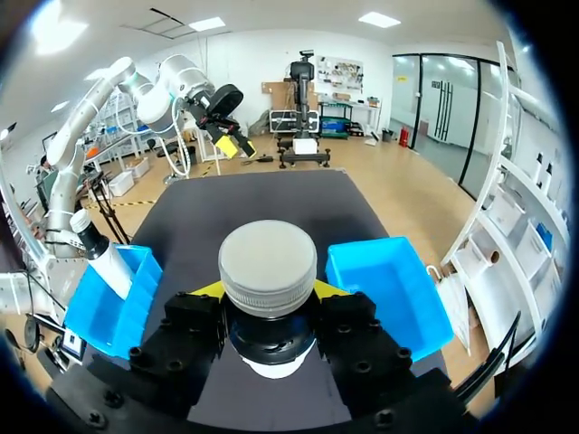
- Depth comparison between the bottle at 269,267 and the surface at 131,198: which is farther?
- The surface at 131,198.
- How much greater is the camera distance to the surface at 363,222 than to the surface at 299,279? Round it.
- 40 cm.
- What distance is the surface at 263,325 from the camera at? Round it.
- 8 cm.
